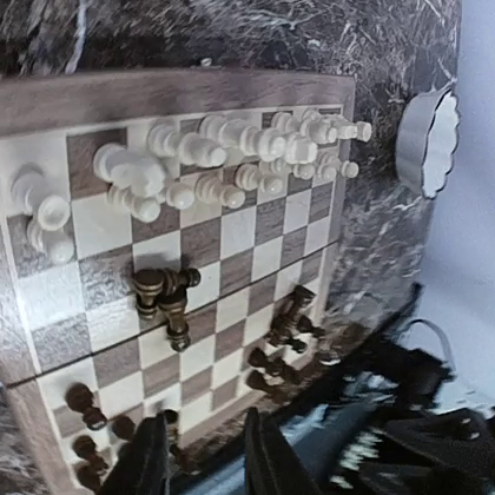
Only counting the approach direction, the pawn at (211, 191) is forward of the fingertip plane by 5.7 inches.
